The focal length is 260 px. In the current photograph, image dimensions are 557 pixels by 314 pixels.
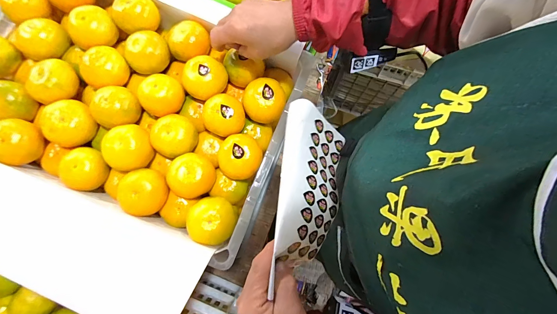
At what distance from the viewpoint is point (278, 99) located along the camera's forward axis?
0.405m

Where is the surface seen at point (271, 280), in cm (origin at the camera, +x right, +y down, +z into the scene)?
(-0.7, 12.4, 26.5)

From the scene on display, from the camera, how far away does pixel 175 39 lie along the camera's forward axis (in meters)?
0.422

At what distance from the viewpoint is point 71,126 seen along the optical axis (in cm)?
38.3

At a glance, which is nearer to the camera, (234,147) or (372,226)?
(372,226)

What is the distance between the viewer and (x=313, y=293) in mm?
1216

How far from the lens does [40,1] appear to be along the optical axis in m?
0.428

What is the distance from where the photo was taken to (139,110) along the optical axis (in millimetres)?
412

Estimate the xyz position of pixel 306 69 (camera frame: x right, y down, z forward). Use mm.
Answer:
(45, -141, 426)

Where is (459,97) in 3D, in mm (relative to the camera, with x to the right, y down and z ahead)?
(156, -51, 228)

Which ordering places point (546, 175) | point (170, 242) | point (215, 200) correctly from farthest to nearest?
point (215, 200) > point (170, 242) > point (546, 175)

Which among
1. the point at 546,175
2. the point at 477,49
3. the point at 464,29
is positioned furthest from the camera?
the point at 464,29

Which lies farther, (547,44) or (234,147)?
(234,147)

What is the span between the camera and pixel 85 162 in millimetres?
382

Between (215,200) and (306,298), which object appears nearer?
(215,200)

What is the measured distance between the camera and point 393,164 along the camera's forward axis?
9.65 inches

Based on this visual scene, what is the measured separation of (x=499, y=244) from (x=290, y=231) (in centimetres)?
17.4

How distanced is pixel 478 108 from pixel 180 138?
352mm

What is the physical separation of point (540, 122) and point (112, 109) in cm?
47.3

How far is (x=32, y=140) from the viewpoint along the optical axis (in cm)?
39.3

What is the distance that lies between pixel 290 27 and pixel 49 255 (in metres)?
0.375

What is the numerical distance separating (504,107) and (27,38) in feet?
2.003

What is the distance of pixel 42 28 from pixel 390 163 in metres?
0.548
